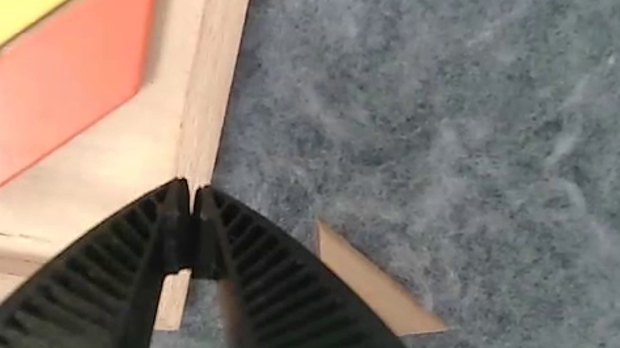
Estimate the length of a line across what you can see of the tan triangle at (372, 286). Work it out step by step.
Real size ≈ 4.1 cm
Edge pixels: (315, 236), (425, 333)
Apparent size = √((425 - 315)² + (333 - 236)²) = 147 px
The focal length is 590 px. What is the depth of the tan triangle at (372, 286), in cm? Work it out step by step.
Depth = focal length · real size / apparent size = 590 · 4.1 / 147 = 16.5 cm
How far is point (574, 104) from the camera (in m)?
0.16
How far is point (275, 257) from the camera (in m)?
0.11
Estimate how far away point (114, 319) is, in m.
0.09
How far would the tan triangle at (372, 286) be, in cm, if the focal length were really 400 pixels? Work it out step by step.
Depth = focal length · real size / apparent size = 400 · 4.1 / 147 = 11.2 cm
